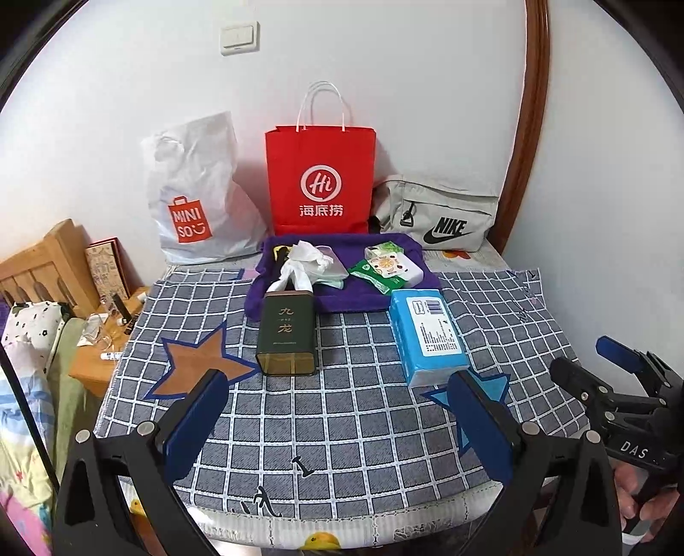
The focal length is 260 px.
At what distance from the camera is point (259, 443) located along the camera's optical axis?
0.29 metres

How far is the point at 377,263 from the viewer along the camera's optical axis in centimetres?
52.1

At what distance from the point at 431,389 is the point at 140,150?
0.85 meters

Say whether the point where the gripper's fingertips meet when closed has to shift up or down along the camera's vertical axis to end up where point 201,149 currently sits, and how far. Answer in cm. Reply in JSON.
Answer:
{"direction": "up", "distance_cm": 29.4}

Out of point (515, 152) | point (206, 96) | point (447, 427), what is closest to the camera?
point (447, 427)

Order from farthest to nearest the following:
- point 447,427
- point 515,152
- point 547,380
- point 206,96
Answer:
point 515,152
point 206,96
point 547,380
point 447,427

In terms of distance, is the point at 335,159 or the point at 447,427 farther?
the point at 335,159

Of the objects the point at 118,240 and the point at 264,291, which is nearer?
the point at 264,291

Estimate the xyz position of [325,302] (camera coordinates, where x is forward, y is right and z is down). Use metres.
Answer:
(0.438, -0.021, 0.008)

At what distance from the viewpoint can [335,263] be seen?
20.37 inches

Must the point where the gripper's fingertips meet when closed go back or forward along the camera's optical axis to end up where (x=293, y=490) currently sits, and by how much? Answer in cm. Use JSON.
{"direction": "forward", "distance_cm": 11.3}

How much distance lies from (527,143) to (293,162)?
0.69 metres

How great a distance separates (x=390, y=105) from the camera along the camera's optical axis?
505mm

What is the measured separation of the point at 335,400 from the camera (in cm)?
34.3

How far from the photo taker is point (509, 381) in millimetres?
357

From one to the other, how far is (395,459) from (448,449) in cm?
7.5

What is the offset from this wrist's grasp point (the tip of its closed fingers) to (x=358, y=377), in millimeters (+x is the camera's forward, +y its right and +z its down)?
(243, 31, 83)

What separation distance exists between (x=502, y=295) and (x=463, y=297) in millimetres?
119

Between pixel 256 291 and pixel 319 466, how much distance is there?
0.971 ft

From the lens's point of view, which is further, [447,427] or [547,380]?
[547,380]

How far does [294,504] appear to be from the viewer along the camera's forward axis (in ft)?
0.75

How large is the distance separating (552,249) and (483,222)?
23.7 centimetres

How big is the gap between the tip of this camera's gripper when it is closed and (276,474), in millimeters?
231

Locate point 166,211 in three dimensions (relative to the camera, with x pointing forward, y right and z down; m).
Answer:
(0.434, -0.351, -0.176)

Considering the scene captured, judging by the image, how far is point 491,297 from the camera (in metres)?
0.52

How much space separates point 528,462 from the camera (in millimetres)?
50

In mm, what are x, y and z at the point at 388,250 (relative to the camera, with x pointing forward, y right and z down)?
(553, 108, -101)
